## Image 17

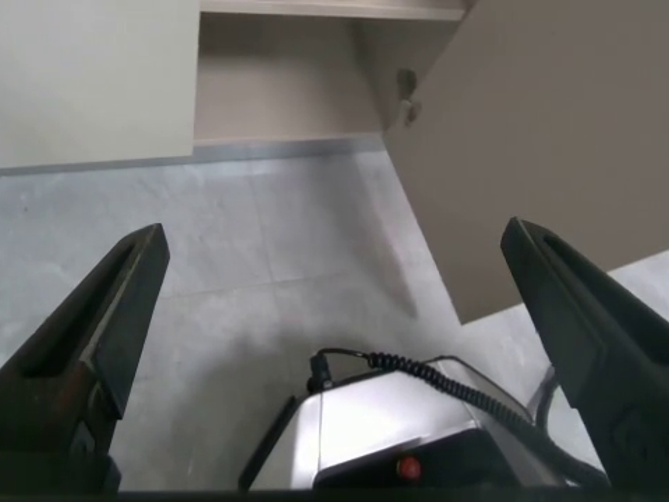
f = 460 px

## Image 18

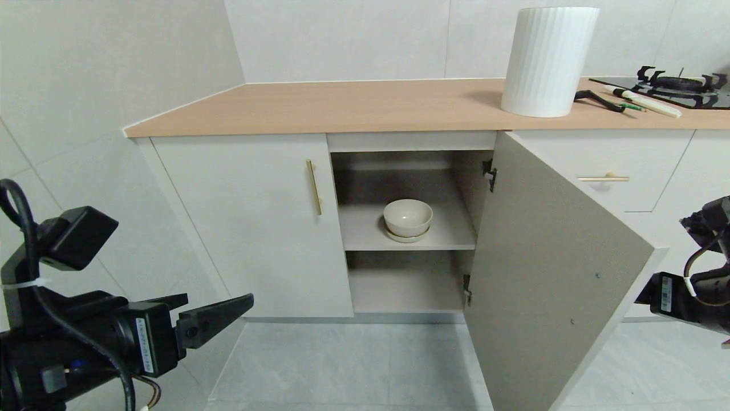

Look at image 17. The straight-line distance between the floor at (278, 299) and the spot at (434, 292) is 0.326 m.
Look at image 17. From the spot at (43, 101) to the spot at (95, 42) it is 0.121 m.
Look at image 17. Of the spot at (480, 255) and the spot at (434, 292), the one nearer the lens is the spot at (480, 255).
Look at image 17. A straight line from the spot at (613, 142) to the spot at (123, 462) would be 0.765 m long.
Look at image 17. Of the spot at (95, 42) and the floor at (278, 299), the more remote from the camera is the floor at (278, 299).
